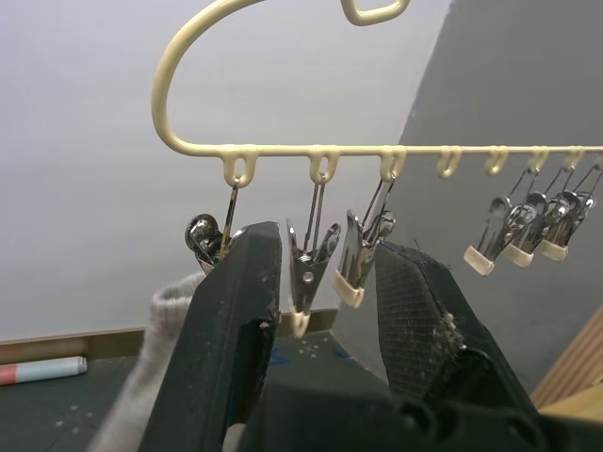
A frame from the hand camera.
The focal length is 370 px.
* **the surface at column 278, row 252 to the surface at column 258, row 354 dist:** 2.5 centimetres
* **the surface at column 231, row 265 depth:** 7.7 centimetres
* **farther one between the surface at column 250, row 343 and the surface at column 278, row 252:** the surface at column 278, row 252
